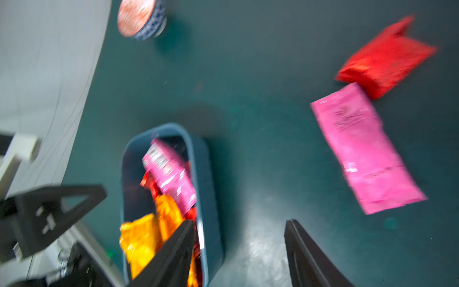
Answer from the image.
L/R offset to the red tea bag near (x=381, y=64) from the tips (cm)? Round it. About 17 cm right.
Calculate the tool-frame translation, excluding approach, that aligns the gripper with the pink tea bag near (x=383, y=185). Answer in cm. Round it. To center the pink tea bag near (x=383, y=185) on the tool axis, the gripper moves 16 cm right and 3 cm down.
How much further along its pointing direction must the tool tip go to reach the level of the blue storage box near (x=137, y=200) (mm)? 160 mm forward.
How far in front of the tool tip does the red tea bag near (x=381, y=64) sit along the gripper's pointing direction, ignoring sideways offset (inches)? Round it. 6 in forward.
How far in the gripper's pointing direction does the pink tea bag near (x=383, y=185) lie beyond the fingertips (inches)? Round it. Approximately 3 in.
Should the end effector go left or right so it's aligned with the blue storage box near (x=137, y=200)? For the blue storage box near (x=137, y=200), it's left.
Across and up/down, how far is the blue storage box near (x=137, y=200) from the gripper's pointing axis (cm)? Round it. Move the gripper 18 cm left and 14 cm down.
